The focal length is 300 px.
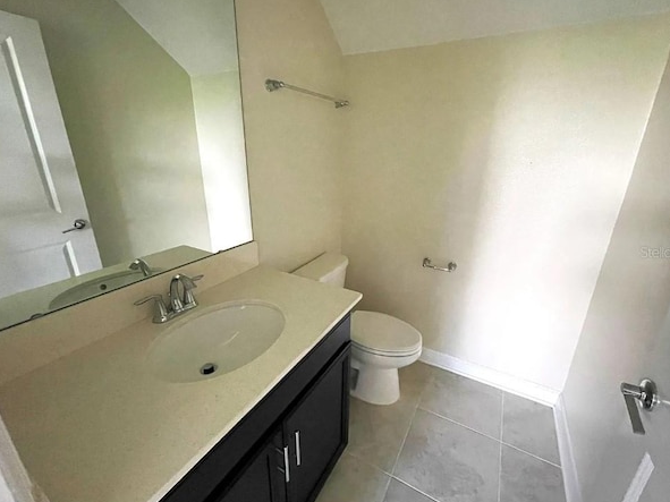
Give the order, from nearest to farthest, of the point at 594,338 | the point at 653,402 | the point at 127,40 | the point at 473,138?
the point at 653,402, the point at 127,40, the point at 594,338, the point at 473,138

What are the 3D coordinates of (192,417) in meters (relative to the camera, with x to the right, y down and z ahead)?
(-0.32, 0.37, 0.68)

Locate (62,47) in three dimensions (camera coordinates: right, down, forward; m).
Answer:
(-0.75, -0.56, 0.85)

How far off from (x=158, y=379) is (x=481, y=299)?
1719 mm

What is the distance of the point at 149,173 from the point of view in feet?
3.58

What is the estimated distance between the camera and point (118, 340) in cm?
94

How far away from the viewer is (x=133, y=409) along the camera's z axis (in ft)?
2.28

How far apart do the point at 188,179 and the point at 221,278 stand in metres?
0.43

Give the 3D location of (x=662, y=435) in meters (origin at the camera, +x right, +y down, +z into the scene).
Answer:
(0.64, 0.36, 0.56)

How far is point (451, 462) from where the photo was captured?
1.45 meters

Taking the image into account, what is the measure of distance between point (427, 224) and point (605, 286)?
0.90m

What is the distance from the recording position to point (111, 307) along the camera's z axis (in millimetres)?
966

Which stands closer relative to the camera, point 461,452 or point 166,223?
point 166,223

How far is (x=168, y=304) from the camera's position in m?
1.08

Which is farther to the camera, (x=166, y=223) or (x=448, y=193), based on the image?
(x=448, y=193)

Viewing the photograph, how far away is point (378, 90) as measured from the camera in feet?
5.92

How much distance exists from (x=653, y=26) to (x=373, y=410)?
7.13ft

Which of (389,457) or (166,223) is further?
(389,457)

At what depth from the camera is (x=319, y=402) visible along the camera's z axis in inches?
43.3

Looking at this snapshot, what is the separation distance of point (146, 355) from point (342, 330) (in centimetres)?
65

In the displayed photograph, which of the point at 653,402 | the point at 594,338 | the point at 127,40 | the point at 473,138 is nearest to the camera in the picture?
the point at 653,402

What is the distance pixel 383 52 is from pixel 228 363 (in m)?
1.79

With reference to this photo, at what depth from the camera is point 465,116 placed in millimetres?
1598
